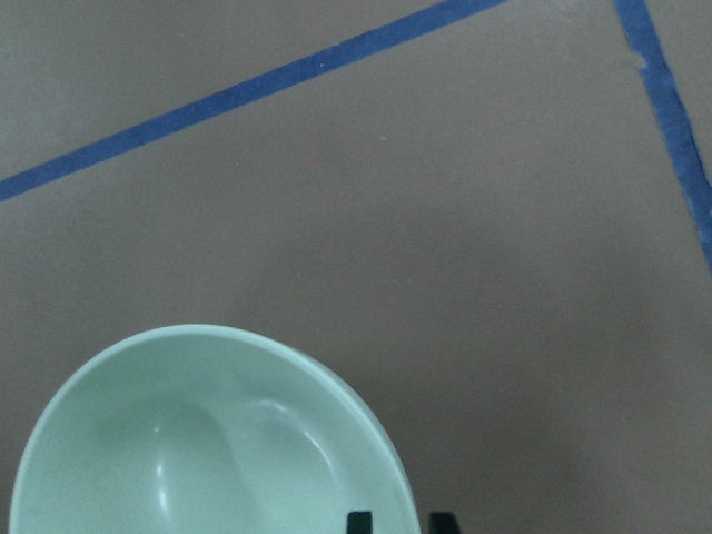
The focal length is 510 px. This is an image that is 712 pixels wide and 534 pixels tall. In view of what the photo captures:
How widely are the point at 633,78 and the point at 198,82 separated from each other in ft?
0.568

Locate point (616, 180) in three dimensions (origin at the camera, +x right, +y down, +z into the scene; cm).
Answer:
(9.1, -3.0, 18.1)

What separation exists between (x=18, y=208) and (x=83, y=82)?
6.8 centimetres

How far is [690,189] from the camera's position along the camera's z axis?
17.5 cm

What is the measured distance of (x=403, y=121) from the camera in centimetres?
20.1

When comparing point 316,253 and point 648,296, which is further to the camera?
point 316,253

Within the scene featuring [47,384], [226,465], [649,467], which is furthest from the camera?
[47,384]

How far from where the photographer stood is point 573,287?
0.598 ft

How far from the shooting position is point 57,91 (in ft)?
0.799

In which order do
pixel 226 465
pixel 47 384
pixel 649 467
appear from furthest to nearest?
pixel 47 384 > pixel 226 465 > pixel 649 467

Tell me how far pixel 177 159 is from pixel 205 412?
0.108m

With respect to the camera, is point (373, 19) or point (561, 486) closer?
point (561, 486)

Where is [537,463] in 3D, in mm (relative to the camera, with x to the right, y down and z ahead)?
(64, 70, 181)

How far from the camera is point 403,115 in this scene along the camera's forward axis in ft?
0.660

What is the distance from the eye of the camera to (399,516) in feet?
0.465

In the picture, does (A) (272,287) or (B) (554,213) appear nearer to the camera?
(B) (554,213)

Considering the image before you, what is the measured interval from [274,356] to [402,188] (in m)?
0.085

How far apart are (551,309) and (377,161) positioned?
8.6cm

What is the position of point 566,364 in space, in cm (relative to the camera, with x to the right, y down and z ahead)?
(7.4, 3.5, 18.1)

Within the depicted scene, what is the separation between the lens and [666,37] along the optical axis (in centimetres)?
18.0

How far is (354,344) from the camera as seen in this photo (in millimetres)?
200

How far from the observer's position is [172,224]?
223 millimetres

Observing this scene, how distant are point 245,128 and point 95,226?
0.274 ft
